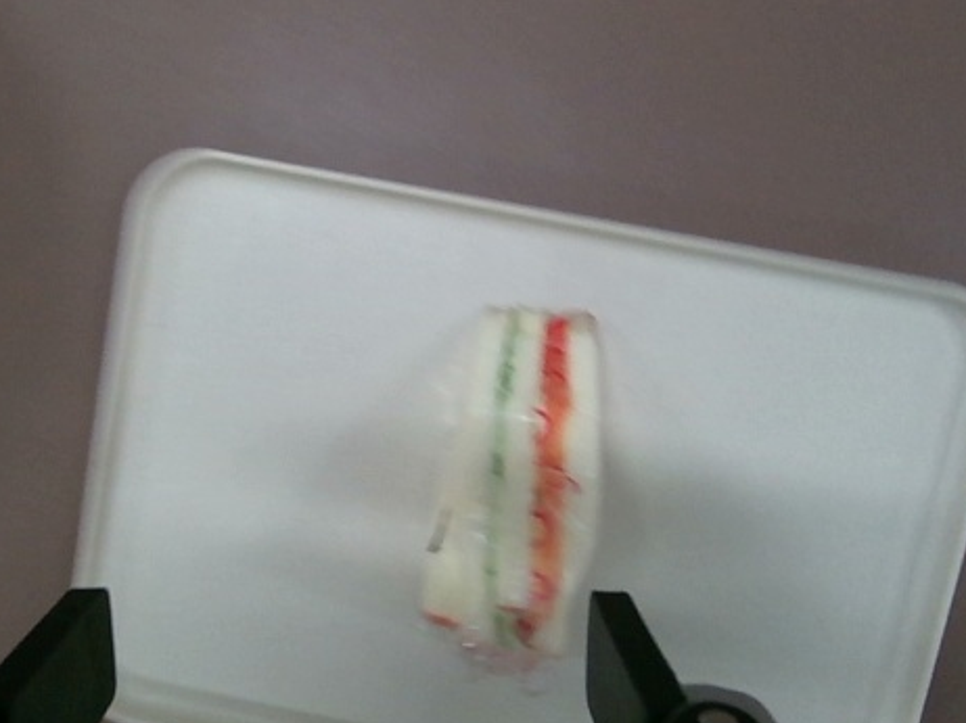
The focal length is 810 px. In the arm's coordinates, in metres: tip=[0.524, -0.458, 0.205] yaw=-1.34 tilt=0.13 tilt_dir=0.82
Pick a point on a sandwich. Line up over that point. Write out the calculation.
Sandwich: at (513, 479)
Where the gripper would land: (421, 435)
Offset right in the picture ≈ 0.037 m
Offset up in the picture ≈ -0.007 m
Picture right, in the arm's axes = (cos(yaw), sin(yaw)) = (cos(-1.34), sin(-1.34)) = (0.229, -0.973)
Picture up, in the arm's axes = (-sin(yaw), cos(yaw)) = (0.973, 0.229)
Move = offset right × picture right + offset up × picture up = 0.037 × (0.229, -0.973) + (-0.007) × (0.973, 0.229) = (0.002, -0.038) m
Goal = tip + move = (0.524, -0.458) + (0.002, -0.038) = (0.526, -0.496) m
Distance to move = √(0.002² + (-0.038)²) = 0.038 m
Lined up before the move (within 0.02 m)? 0.038 ≥ 0.02, so no
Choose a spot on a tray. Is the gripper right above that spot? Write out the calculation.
Tray: at (268, 458)
Where the gripper would land: (421, 435)
Offset right in the picture ≈ -0.069 m
Offset up in the picture ≈ -0.011 m
Picture right, in the arm's axes = (cos(yaw), sin(yaw)) = (cos(-1.34), sin(-1.34)) = (0.229, -0.973)
Picture up, in the arm's axes = (-sin(yaw), cos(yaw)) = (0.973, 0.229)
Move = offset right × picture right + offset up × picture up = -0.069 × (0.229, -0.973) + (-0.011) × (0.973, 0.229) = (-0.027, 0.065) m
Goal = tip + move = (0.524, -0.458) + (-0.027, 0.065) = (0.497, -0.393) m
Distance to move = √((-0.027)² + 0.065²) = 0.070 m
Lined up (within 0.02 m)? 0.070 ≥ 0.02, so no
